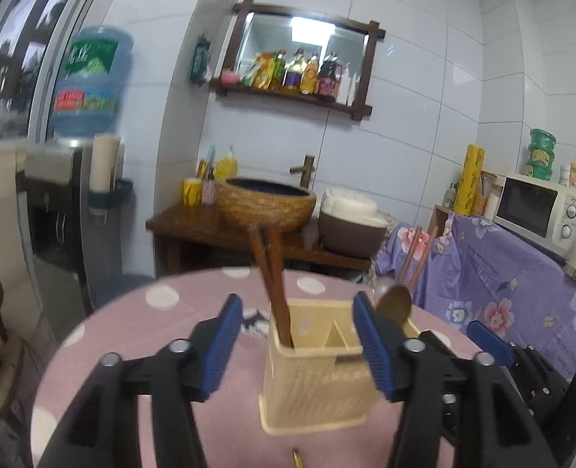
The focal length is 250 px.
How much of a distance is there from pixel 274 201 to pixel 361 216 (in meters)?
0.277

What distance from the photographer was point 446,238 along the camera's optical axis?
993mm

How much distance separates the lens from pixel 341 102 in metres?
1.005

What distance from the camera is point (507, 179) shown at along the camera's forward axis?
766 millimetres

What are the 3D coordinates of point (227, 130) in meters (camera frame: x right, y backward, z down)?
(-0.293, -1.120, -0.502)

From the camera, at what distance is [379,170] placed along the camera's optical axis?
3.861 feet

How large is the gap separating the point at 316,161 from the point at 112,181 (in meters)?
0.891

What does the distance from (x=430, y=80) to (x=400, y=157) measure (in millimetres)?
493

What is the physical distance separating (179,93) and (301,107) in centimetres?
57.0

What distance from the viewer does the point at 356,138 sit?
3.709ft

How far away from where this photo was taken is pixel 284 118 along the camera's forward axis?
3.625ft

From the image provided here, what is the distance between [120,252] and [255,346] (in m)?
0.834

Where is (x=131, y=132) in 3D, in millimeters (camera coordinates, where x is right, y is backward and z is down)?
(-579, -741, -370)

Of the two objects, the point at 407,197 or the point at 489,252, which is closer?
the point at 489,252

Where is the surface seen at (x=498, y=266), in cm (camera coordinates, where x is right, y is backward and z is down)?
(77.8, -68.2, 12.2)

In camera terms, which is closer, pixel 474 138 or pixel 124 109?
pixel 124 109

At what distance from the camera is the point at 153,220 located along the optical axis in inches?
31.24

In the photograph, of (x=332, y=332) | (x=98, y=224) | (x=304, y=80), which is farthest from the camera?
(x=304, y=80)

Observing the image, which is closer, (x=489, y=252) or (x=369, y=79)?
(x=489, y=252)

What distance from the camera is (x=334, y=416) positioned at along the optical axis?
0.228 m

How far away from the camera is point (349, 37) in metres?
0.959

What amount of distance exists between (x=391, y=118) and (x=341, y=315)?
1.164m

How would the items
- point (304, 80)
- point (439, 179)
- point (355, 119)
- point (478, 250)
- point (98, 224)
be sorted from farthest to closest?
point (439, 179)
point (355, 119)
point (304, 80)
point (478, 250)
point (98, 224)
